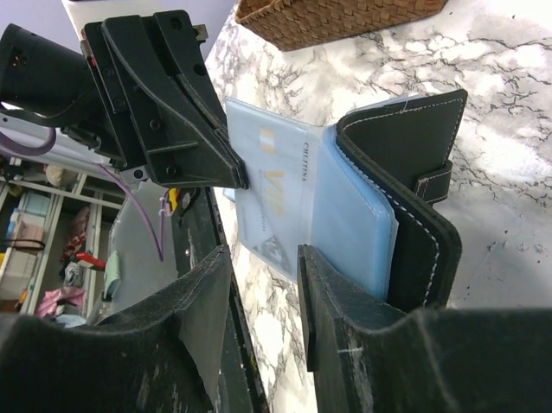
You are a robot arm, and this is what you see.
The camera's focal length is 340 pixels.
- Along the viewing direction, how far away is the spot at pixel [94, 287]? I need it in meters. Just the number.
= 2.231
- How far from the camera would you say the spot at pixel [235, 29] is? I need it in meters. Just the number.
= 0.655
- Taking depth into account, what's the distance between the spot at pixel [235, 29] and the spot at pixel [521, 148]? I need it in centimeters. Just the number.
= 59.2
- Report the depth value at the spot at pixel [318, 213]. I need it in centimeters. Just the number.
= 13.9
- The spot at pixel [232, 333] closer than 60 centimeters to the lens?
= yes
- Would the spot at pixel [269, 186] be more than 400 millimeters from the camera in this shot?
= no
